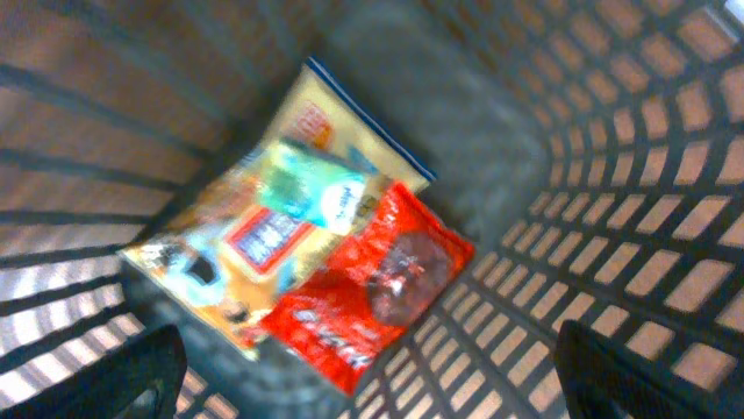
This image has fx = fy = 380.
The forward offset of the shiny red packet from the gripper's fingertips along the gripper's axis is 6 inches.
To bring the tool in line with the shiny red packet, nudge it left.
